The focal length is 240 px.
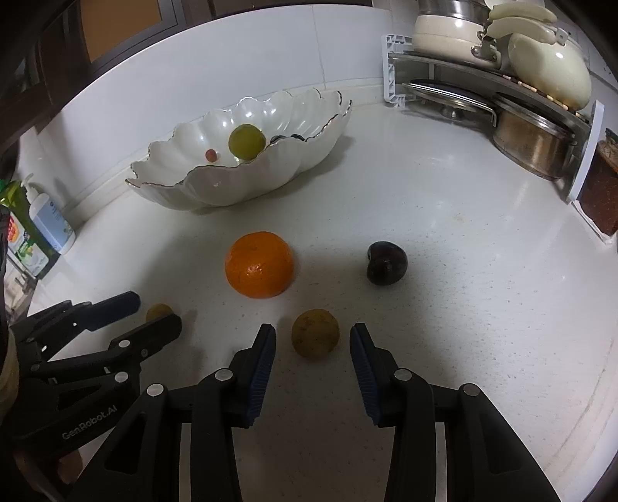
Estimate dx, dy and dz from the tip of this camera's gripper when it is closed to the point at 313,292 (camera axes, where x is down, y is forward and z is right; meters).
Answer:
(-0.018, 0.029, -0.001)

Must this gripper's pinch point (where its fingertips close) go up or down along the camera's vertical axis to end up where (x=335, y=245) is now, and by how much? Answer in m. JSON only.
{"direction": "up", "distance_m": 0.052}

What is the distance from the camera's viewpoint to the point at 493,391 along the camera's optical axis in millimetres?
95

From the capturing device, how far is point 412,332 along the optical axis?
0.427ft

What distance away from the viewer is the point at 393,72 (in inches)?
13.05

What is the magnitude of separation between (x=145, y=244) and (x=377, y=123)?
1.273ft

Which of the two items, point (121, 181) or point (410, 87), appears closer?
point (410, 87)

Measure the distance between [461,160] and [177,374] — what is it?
1.236ft

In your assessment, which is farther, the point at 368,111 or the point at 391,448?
the point at 368,111

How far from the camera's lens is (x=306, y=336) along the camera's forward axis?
118mm

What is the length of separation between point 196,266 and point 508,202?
32.3cm

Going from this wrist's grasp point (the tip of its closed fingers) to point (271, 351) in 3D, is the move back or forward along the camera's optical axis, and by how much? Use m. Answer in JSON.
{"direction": "back", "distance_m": 0.021}

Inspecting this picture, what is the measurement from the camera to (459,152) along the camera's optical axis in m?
0.260

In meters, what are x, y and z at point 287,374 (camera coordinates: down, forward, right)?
(0.062, 0.126, -0.015)

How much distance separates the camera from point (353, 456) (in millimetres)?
92

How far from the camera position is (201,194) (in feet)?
0.588

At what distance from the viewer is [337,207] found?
208 millimetres

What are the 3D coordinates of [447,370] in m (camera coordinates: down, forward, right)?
(0.060, 0.111, 0.078)

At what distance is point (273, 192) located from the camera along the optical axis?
0.785 feet

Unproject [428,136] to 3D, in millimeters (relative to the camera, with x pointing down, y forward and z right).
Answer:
(-200, 297, 178)

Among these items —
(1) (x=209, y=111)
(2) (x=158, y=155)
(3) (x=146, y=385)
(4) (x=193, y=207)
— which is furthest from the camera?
(1) (x=209, y=111)

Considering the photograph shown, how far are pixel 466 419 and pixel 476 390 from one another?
16 mm

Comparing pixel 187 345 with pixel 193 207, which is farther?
pixel 193 207

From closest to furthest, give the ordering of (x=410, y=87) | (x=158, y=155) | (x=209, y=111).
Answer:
1. (x=158, y=155)
2. (x=410, y=87)
3. (x=209, y=111)

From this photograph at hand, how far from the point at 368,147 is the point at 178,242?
0.256 meters

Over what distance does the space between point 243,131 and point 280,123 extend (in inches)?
3.87

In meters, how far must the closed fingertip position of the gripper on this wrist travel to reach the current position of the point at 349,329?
0.023
